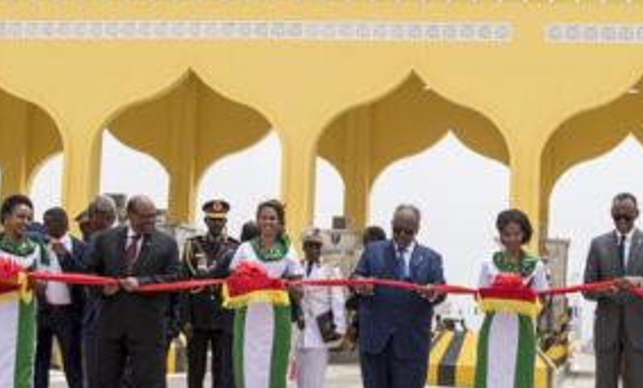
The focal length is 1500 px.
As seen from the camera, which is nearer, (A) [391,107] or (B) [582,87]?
(B) [582,87]

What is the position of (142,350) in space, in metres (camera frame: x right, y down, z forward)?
(-1.11, 0.97, 9.32)

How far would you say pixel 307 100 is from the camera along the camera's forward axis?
2166 centimetres

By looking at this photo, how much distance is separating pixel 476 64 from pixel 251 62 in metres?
3.27

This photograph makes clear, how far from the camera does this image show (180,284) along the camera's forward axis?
9.36m

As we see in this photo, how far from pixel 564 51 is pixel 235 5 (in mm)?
4816

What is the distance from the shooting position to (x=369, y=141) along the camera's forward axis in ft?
86.6

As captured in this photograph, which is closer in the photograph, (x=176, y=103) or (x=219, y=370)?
(x=219, y=370)

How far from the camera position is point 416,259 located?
358 inches

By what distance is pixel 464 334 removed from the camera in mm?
20832

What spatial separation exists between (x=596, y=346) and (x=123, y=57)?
1424 cm

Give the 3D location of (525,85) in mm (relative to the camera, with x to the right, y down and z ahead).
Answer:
(2917, -1556, 21305)

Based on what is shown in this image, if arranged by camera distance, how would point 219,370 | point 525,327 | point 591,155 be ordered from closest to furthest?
point 525,327, point 219,370, point 591,155

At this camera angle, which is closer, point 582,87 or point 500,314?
point 500,314

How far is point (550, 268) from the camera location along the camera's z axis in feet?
77.7

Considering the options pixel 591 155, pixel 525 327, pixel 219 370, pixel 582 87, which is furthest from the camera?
pixel 591 155

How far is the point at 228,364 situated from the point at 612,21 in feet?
39.3

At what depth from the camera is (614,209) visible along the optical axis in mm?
8907

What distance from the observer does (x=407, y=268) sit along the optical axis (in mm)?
9083

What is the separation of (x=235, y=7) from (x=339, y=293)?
10725 millimetres

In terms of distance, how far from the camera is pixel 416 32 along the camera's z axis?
21.5 metres

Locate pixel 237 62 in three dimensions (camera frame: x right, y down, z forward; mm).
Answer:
(-1228, -1925, 21821)

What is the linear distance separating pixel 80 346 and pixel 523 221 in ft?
13.3
